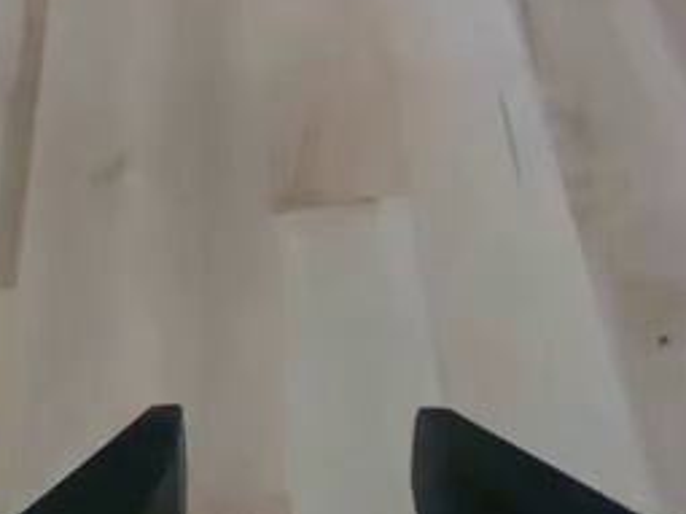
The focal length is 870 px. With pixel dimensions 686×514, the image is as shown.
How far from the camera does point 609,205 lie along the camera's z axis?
10.67 inches

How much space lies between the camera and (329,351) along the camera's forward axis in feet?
0.835

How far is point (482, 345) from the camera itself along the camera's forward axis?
0.250m

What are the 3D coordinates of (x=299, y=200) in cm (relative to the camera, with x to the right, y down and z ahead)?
(-1.5, -1.8, 28.4)

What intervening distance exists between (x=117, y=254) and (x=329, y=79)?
3.82 inches

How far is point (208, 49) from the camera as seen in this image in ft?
1.072

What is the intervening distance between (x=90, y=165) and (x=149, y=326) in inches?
2.87

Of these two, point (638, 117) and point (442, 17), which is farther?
point (442, 17)

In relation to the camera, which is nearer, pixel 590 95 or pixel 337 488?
pixel 337 488

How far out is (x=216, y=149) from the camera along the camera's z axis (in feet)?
0.985

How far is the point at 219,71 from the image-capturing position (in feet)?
1.050

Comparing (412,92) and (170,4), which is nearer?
(412,92)

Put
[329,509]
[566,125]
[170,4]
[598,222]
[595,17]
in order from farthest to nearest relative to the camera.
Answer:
[170,4] > [595,17] > [566,125] > [598,222] > [329,509]

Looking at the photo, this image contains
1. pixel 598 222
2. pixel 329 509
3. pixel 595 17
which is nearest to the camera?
pixel 329 509

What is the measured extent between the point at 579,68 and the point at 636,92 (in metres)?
0.020

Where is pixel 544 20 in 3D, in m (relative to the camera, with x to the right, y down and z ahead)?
(0.067, -0.081, 0.314)

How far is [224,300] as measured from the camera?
267 millimetres

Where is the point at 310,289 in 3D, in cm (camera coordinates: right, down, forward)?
(-1.1, 1.0, 26.6)

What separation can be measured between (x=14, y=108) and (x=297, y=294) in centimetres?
14.4

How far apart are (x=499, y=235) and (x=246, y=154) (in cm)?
8.9

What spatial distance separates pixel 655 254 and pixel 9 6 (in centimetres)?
26.9

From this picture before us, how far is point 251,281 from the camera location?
270mm

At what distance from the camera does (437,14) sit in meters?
0.322
